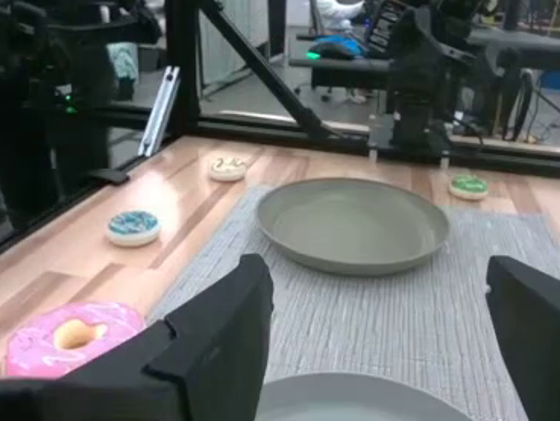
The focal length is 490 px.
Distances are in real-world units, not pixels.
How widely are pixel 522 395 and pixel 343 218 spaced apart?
1.451 ft

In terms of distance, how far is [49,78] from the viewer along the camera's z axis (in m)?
0.832

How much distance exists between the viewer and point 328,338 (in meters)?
0.363

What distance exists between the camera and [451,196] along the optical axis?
2.014 ft

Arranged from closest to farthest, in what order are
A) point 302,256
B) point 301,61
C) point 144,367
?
point 144,367, point 302,256, point 301,61

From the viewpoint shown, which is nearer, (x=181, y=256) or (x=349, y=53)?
(x=181, y=256)

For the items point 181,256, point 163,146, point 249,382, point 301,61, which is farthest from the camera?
point 301,61

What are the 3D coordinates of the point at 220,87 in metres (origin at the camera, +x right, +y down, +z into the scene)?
(-0.472, -1.008, 4.064)

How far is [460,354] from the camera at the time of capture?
0.348m

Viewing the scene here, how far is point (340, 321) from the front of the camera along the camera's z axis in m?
0.381

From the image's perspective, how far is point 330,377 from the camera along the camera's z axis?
0.990 ft

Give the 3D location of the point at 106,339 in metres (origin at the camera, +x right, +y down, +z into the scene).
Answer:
(-0.106, 0.080, 0.322)

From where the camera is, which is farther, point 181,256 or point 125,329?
point 181,256

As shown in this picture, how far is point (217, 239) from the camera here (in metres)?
0.494

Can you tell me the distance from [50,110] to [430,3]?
63.0 cm

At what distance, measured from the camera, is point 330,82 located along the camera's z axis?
1.183 meters

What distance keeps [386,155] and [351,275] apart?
13.29 inches

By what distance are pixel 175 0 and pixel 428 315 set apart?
574 millimetres

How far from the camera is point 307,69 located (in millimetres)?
1183

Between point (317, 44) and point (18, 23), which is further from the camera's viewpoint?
point (317, 44)

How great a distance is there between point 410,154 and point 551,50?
0.729m

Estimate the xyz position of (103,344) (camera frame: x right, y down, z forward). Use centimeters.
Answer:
(-10.7, 8.2, 31.8)

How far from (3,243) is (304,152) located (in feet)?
1.366
